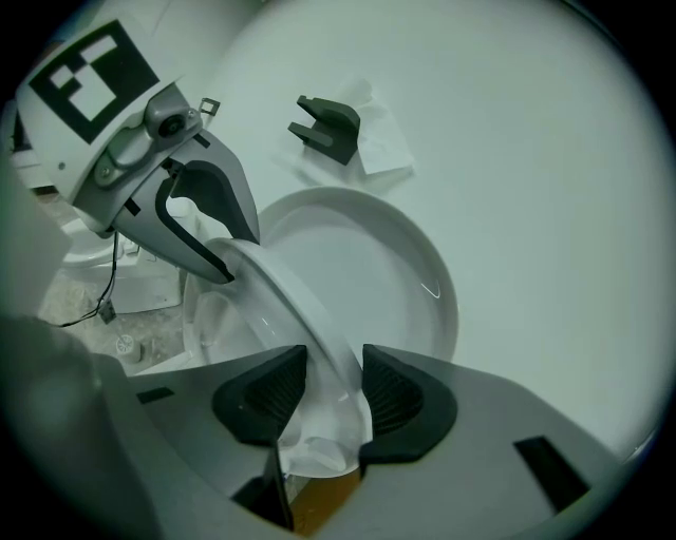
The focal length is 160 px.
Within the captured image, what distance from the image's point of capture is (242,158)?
541 millimetres

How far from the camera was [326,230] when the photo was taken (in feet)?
0.701

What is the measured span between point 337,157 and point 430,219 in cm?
26.6

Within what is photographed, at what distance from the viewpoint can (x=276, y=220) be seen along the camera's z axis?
0.228m

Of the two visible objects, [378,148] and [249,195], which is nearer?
[249,195]

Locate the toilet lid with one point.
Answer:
(308, 306)

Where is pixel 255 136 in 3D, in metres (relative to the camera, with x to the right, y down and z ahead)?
(-0.327, -0.519, 0.492)

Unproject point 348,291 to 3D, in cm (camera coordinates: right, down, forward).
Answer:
(1.4, 3.2, 20.8)

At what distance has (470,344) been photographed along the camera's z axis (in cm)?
27.9

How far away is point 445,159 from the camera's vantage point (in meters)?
0.254

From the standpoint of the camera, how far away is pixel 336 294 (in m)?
0.213

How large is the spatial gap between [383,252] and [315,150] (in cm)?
38.3

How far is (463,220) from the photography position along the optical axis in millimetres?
262

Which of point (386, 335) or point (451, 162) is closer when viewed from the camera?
point (386, 335)

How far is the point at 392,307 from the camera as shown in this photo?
186 mm

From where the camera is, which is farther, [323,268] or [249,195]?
[323,268]

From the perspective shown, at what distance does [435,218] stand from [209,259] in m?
0.359

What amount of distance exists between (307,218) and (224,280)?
0.139 meters
